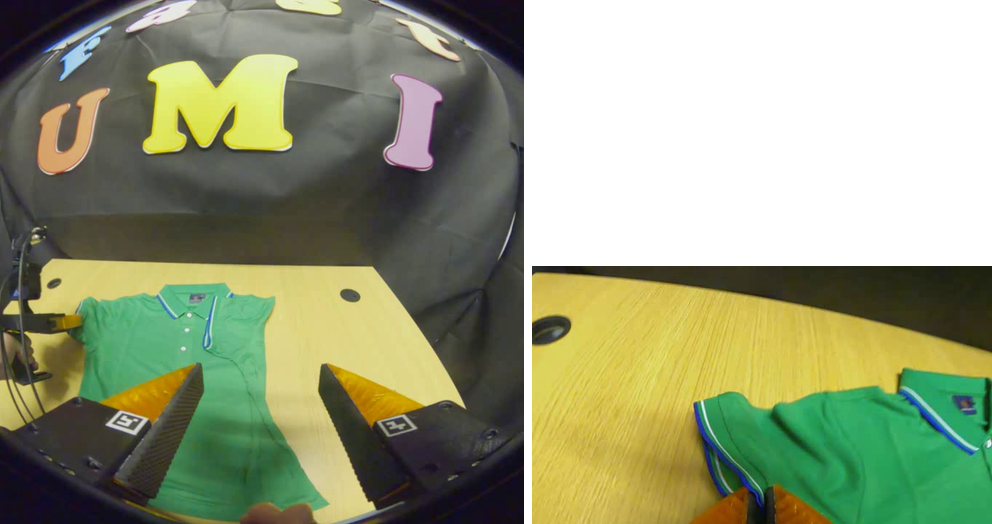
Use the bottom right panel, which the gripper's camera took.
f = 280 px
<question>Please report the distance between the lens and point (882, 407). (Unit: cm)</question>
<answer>About 20.6 cm.</answer>
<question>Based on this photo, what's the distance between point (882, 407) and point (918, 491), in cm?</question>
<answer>About 8.2 cm.</answer>
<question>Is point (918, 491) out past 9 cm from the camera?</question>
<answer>Yes.</answer>
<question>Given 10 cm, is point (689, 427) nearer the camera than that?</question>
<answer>No.</answer>
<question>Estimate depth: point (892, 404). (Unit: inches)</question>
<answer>About 8.1 in.</answer>
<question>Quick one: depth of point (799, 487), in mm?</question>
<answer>About 149 mm.</answer>
